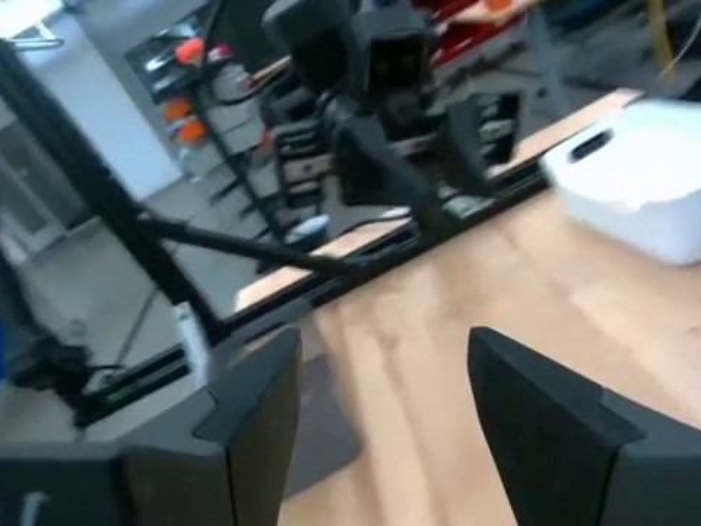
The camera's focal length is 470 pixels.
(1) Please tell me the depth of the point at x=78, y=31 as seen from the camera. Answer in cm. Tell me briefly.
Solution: About 405.0 cm.
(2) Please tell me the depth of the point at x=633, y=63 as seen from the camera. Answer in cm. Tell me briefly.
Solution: About 275.1 cm.
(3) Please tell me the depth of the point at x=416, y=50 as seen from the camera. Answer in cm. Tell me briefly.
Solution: About 31.0 cm.
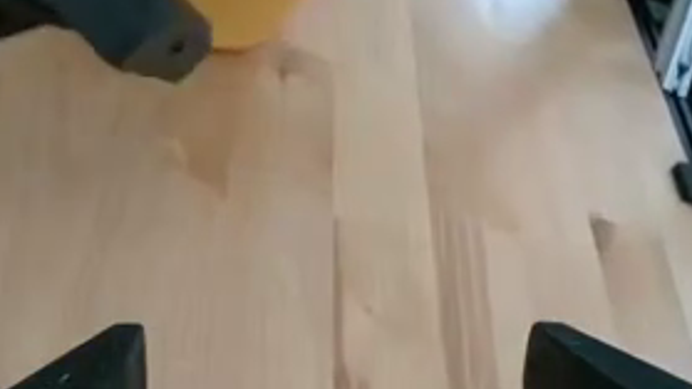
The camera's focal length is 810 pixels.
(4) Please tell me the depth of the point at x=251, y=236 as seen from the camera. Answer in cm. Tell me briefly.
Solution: About 30.0 cm.
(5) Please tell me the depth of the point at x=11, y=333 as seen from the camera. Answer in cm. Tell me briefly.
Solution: About 23.2 cm.
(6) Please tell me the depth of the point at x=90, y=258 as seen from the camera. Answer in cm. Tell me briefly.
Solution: About 26.0 cm.
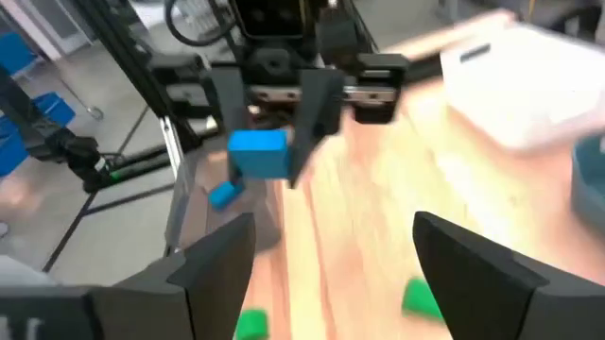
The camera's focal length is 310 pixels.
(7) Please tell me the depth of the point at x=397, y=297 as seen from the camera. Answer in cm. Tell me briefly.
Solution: About 32.2 cm.
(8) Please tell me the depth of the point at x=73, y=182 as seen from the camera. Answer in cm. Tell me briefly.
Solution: About 269.2 cm.
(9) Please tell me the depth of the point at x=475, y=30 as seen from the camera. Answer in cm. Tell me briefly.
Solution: About 66.0 cm.
